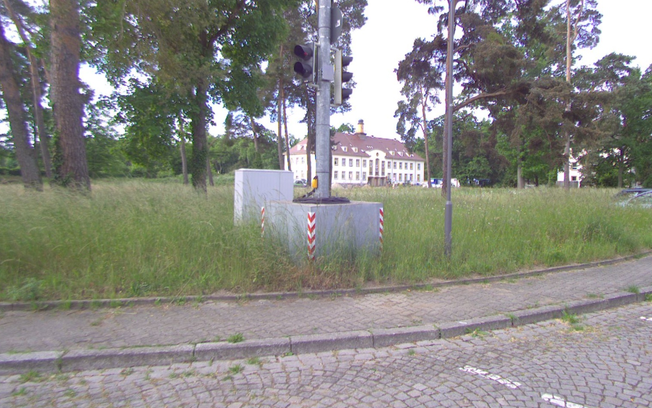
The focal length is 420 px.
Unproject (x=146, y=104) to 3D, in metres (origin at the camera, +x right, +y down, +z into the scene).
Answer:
(-7.31, -3.92, 17.67)

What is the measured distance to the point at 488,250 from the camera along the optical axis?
7.09 metres

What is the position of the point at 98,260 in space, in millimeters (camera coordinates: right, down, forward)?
(-2863, 676, 5581)

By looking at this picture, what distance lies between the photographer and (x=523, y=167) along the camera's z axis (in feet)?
198

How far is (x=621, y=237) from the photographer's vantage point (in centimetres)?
876

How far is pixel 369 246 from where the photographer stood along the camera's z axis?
6482 mm

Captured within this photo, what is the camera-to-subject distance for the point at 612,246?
321 inches

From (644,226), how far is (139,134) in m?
17.5

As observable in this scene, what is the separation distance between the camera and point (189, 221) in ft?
21.4

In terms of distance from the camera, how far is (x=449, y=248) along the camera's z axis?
21.6ft

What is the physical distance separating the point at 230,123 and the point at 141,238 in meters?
54.0

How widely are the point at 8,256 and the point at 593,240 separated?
31.4 ft

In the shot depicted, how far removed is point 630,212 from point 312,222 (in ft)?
29.5

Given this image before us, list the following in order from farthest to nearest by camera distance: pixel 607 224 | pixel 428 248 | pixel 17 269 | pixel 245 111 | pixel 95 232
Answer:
pixel 245 111 > pixel 607 224 > pixel 428 248 > pixel 95 232 > pixel 17 269

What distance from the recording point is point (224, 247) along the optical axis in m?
6.05

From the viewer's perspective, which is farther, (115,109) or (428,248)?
(115,109)

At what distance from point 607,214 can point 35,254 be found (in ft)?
33.1

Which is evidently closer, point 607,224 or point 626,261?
point 626,261

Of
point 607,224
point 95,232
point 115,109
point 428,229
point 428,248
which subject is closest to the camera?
point 95,232

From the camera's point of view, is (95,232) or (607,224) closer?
(95,232)

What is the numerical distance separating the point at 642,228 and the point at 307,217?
7.23m

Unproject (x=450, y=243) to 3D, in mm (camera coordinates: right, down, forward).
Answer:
(1997, 603, 6702)

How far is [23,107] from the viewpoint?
13503 mm
